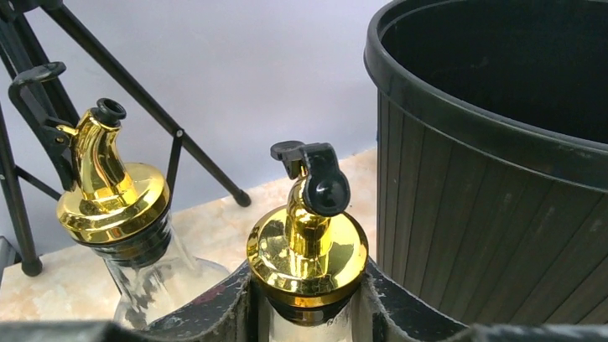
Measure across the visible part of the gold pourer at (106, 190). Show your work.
Real span: about 3.7 cm
Edges: (68, 125), (132, 235)
Span in the image = sqrt((132 - 68)^2 + (235 - 125)^2) = 127 px
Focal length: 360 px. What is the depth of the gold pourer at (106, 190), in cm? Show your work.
Depth = focal length * real span / span in the image = 360 * 3.7 / 127 = 10.5 cm
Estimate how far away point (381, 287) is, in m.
0.099
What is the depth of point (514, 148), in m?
0.128
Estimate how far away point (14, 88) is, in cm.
9.2
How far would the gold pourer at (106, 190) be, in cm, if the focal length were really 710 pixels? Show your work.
Depth = focal length * real span / span in the image = 710 * 3.7 / 127 = 20.7 cm
